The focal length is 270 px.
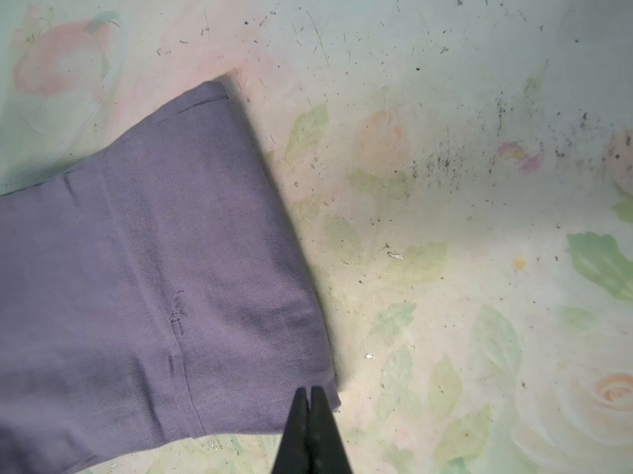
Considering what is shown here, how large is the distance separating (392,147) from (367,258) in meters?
0.08

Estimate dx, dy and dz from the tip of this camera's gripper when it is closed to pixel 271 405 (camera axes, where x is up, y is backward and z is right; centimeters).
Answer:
(-7.5, -11.9, -3.2)

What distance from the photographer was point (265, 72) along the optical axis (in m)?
0.24

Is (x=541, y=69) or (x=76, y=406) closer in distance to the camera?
(x=541, y=69)

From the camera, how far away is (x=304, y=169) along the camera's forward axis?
230mm

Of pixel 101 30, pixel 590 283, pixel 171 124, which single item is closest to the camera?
pixel 590 283

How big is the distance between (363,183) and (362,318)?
102 mm

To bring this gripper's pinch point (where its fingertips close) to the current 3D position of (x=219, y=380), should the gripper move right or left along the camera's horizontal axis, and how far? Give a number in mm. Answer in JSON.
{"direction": "left", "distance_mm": 77}

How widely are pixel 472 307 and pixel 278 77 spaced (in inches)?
9.28

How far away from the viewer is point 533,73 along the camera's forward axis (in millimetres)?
193

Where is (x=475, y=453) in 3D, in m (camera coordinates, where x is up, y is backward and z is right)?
(-0.149, -0.195, 0.116)

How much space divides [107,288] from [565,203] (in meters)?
0.37

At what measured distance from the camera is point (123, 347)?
0.777 feet

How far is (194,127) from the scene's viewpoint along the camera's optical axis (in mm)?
229

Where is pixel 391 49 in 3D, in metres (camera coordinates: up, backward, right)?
(0.137, -0.216, 0.058)

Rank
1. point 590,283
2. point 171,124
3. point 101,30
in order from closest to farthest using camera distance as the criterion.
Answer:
point 590,283
point 171,124
point 101,30

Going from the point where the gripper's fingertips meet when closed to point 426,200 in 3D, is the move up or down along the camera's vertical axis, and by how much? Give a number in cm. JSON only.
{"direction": "up", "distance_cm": 8.0}

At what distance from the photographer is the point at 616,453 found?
0.577ft

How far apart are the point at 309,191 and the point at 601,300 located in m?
0.21

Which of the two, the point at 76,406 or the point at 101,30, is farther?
the point at 101,30

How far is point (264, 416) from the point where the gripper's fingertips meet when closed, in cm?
15.1

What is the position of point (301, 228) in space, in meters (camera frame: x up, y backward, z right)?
(0.006, -0.228, -0.013)

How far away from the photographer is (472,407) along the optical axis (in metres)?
0.20

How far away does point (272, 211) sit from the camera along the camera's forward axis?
22.1 centimetres

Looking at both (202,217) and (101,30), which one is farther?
(101,30)

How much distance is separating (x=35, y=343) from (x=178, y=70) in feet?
0.94

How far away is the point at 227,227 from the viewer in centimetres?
22.1
